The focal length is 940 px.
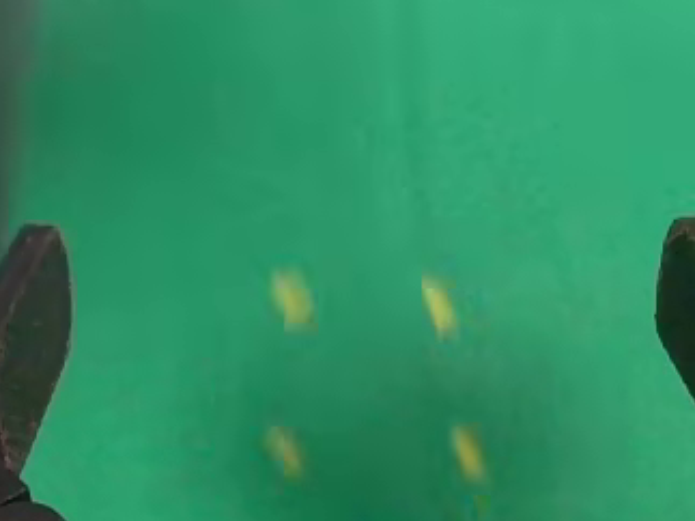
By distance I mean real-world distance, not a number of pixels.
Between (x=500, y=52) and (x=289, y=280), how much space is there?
0.505ft

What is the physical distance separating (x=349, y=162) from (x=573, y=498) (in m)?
0.177

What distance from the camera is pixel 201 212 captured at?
43.4 cm

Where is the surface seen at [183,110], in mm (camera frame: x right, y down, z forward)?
(-79, -72, 447)

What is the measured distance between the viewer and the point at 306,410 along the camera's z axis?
16.15 inches

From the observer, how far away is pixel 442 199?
43.7 cm

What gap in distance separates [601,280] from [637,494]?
92 mm

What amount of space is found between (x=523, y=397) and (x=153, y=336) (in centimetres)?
16.4

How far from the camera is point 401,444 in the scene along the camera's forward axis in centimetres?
40.7

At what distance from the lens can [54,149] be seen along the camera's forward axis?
17.35 inches

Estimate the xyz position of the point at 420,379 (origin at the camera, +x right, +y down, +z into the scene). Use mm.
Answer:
(31, 51, 415)

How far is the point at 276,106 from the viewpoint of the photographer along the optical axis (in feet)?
1.470

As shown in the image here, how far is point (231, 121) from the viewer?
446 mm

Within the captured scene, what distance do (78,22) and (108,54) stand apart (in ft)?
0.082

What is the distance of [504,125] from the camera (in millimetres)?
448

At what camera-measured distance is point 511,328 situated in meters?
0.421

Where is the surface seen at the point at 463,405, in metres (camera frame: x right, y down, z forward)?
(0.049, 0.062, 0.412)

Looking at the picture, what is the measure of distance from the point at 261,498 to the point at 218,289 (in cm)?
9.2
